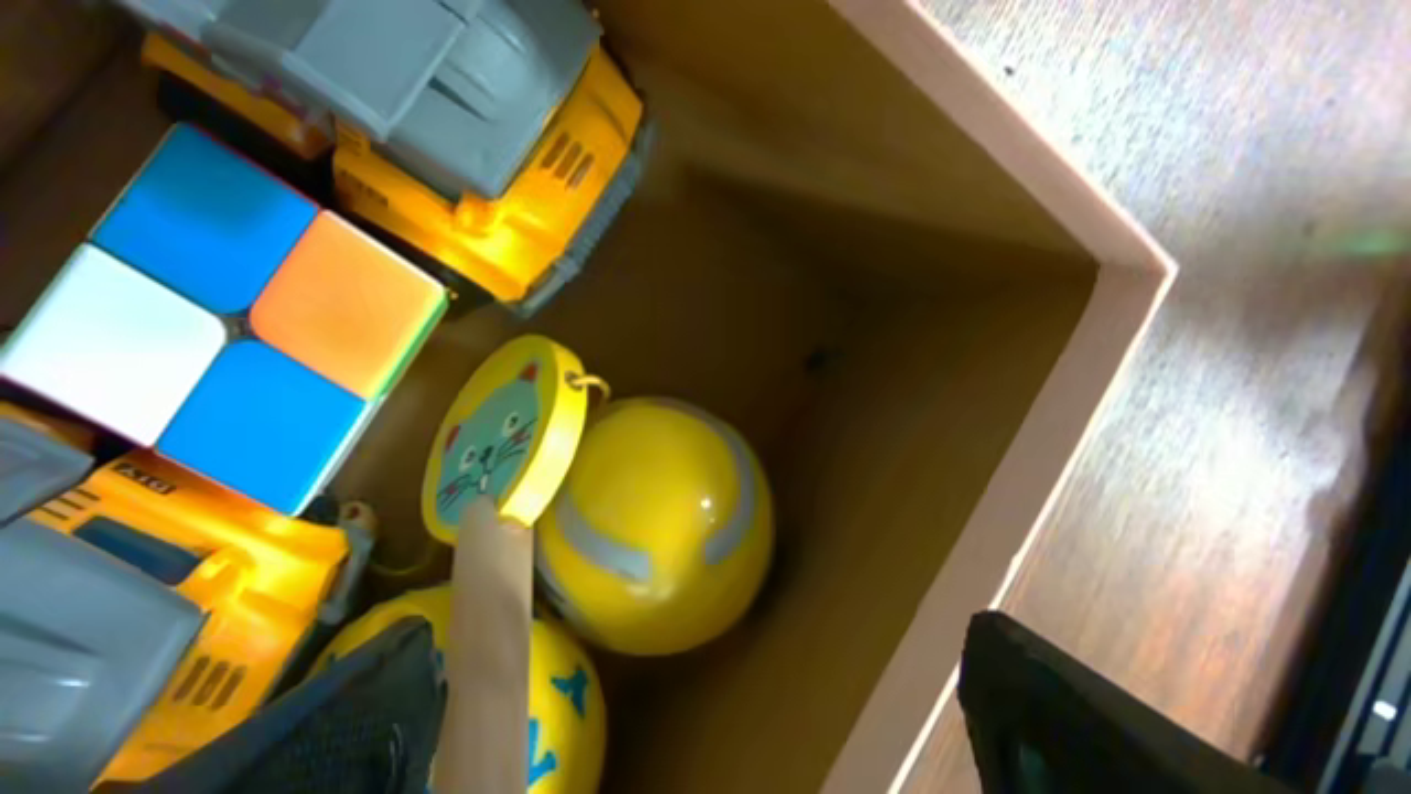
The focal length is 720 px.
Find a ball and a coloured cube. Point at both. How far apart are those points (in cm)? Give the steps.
Ball: at (653, 539), depth ≈ 14.0 cm
Coloured cube: at (349, 307), depth ≈ 12.7 cm
Gap in the image plane ≈ 6.9 cm
Depth gap = 14.0 − 12.7 = 1.3 cm
Distance = √(gap in the image plane² + depth gap²) = √(6.9² + 1.3²) = 7.0 cm
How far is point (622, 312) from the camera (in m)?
0.193
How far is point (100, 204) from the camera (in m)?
0.155
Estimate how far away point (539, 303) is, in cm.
16.1
